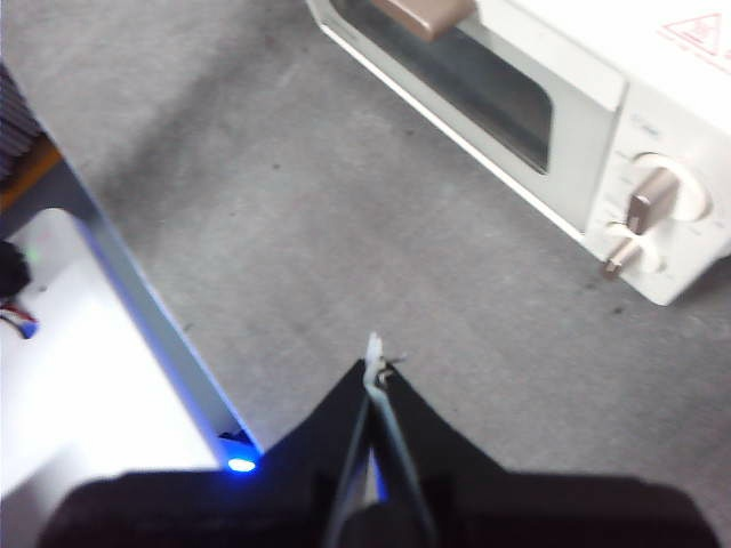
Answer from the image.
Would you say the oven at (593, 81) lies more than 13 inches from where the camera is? no
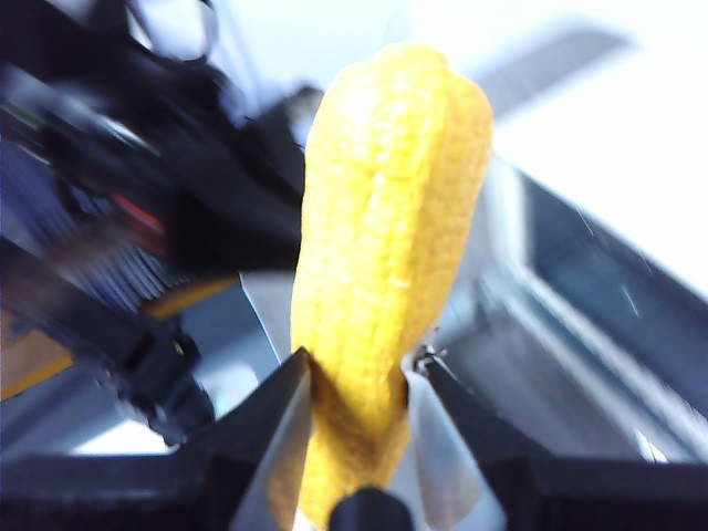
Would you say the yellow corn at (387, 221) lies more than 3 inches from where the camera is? yes
